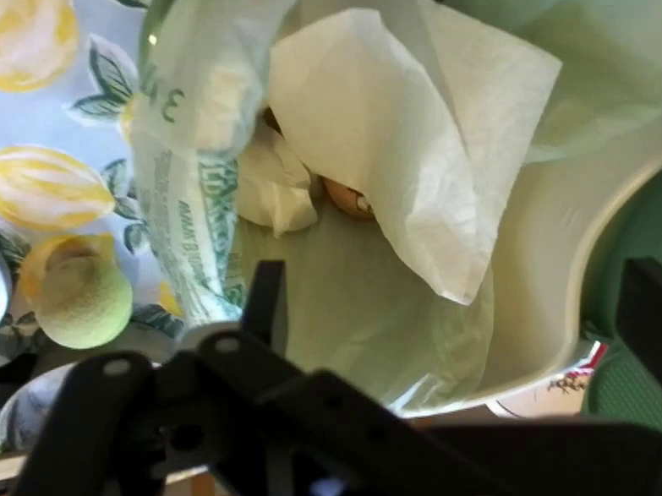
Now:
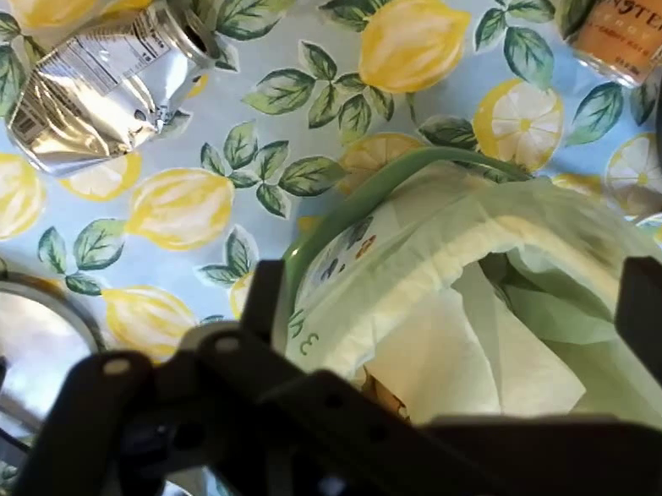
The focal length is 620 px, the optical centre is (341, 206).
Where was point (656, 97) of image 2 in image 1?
out of view
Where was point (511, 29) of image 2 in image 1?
out of view
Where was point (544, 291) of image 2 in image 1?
out of view
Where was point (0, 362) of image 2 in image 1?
out of view
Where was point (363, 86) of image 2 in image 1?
out of view
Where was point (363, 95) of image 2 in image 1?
out of view
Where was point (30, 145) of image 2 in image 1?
out of view
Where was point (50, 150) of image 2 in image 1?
out of view
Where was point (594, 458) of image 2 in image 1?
on the gripper
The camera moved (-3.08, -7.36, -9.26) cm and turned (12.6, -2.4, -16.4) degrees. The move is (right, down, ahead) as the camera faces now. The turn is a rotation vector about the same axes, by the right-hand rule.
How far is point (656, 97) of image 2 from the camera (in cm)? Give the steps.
Match in image 1: out of view, so can't triangulate
Estimated depth ≈ 49.1 cm
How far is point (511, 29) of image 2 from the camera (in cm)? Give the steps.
Match in image 1: out of view, so can't triangulate
Estimated depth ≈ 46.2 cm
